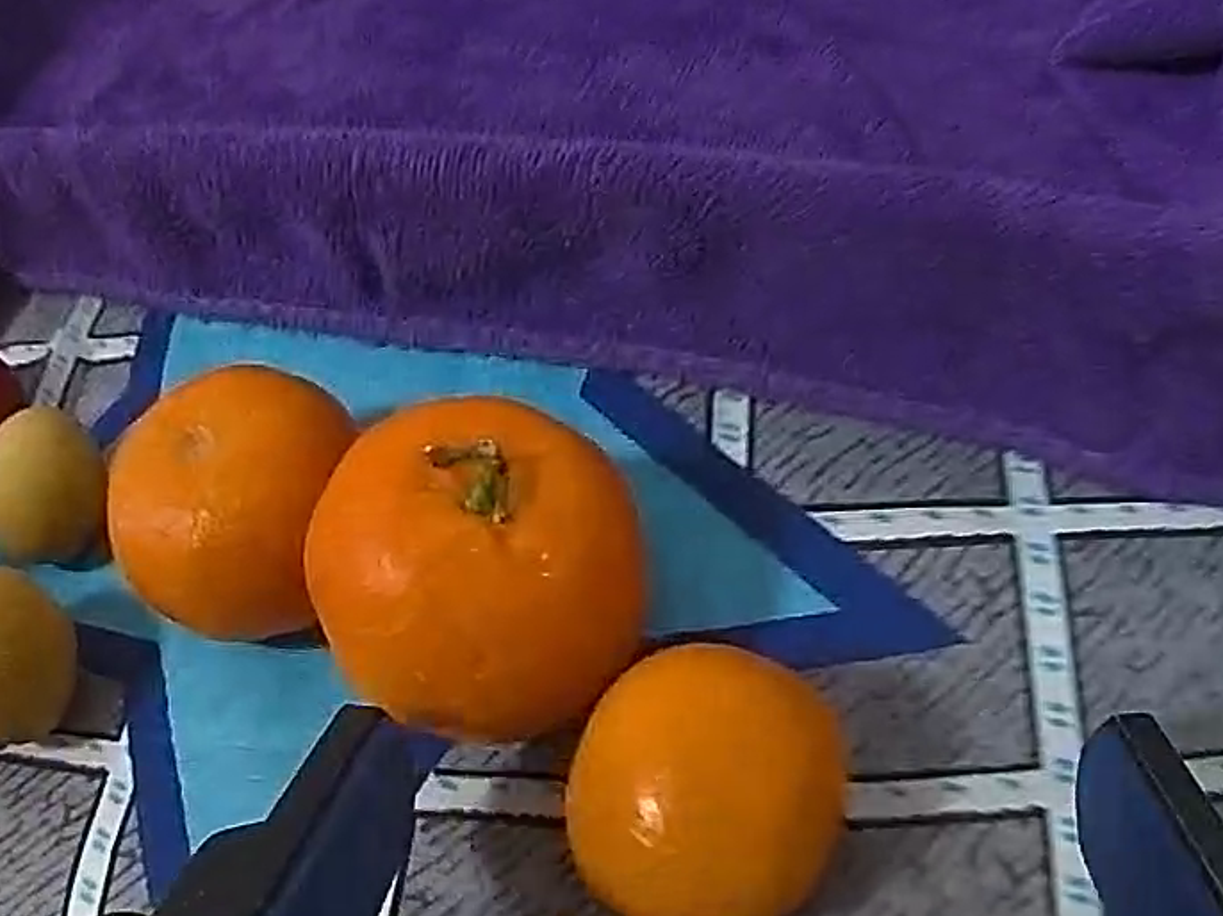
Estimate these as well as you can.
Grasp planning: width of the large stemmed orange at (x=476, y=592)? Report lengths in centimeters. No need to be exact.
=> 4cm
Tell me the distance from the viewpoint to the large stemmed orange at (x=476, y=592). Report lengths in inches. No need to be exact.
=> 5in
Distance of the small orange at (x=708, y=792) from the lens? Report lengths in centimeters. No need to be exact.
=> 11cm
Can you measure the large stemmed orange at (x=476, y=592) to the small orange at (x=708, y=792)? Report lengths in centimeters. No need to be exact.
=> 3cm
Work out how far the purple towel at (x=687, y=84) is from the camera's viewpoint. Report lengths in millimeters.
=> 212mm
